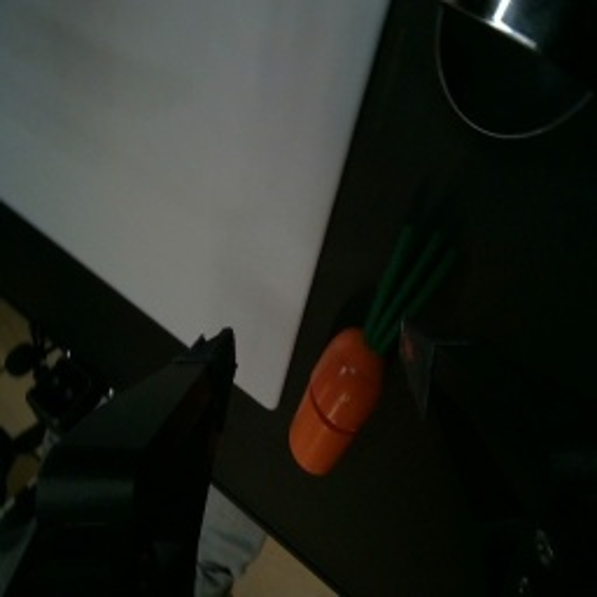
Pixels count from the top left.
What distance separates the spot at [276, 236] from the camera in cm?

22.1 centimetres

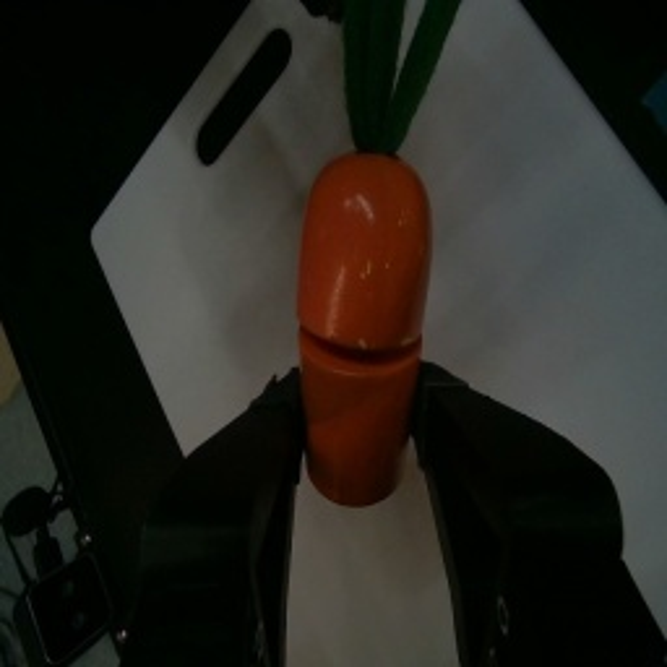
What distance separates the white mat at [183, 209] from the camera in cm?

28.7 centimetres

